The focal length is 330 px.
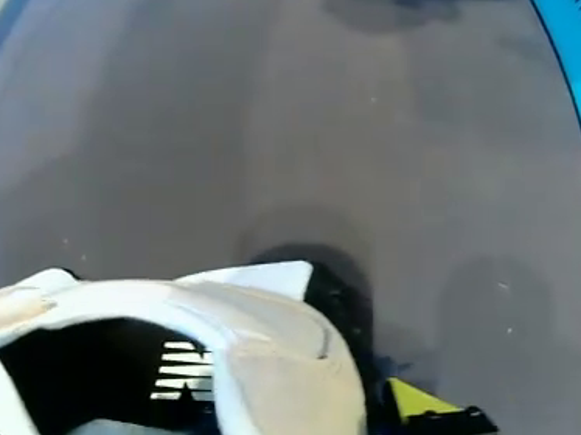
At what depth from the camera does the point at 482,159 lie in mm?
167

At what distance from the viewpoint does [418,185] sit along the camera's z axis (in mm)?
166

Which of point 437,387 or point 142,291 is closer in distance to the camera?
point 142,291

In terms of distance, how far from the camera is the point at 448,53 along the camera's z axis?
18.1cm

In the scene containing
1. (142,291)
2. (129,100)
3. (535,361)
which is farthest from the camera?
(129,100)

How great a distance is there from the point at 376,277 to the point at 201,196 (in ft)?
0.33

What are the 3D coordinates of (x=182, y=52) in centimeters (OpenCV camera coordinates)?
(-7.5, -11.1, 19.0)

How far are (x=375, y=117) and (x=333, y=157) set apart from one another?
35 mm

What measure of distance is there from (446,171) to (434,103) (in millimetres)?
44

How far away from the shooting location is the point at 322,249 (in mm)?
163

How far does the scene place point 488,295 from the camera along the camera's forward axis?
0.501ft

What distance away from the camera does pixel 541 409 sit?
136mm

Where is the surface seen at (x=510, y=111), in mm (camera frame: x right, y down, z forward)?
(139, -76, 172)

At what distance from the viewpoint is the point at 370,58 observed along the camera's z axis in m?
0.18

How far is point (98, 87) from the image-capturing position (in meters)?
0.19

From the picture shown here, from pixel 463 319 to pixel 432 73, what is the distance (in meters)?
0.15

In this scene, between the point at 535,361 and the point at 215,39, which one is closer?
the point at 535,361

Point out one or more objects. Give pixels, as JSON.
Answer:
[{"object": "heel wall", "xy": [283, 409]}]
